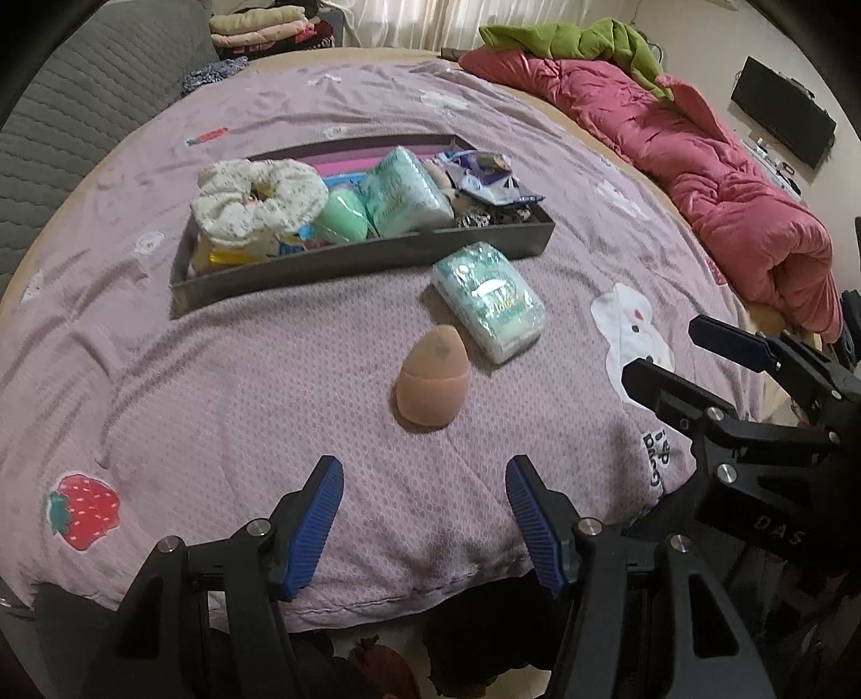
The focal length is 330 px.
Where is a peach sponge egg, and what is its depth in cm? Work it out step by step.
Position in the image: (431, 376)
Opposite edges: (428, 428), (437, 326)
Size in the image = √((437 - 428)² + (428 - 326)²) = 102 px
Actual size ≈ 5.5 cm
Distance = focal length · actual size / size in the image = 330 · 5.5 / 102 = 17.8 cm
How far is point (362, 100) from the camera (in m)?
0.433
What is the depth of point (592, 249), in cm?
29.9
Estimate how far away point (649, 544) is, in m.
0.066
